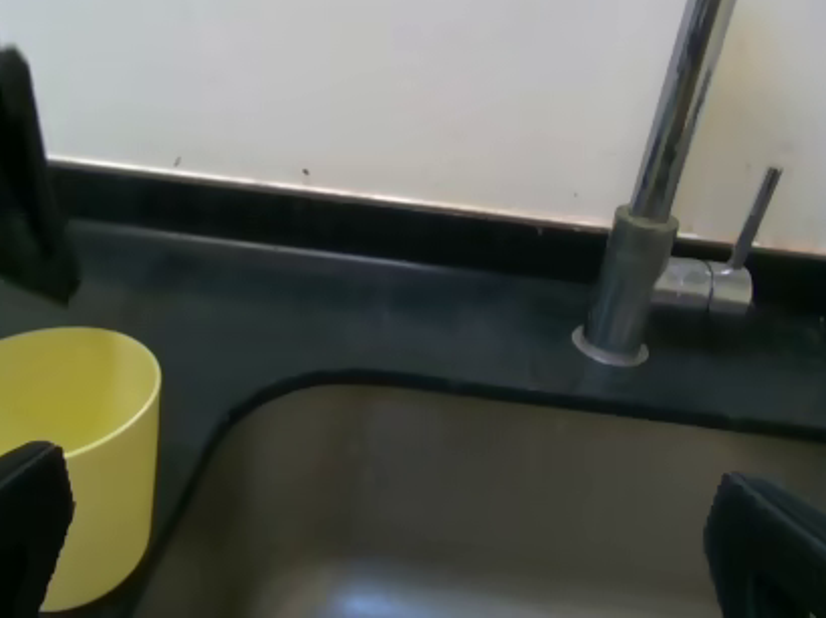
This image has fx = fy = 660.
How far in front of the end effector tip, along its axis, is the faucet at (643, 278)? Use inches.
Roughly 11.6 in
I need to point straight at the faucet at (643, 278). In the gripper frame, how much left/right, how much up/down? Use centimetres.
Right: 15.5 cm, down: 13.0 cm
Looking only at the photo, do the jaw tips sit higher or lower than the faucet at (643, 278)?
Lower
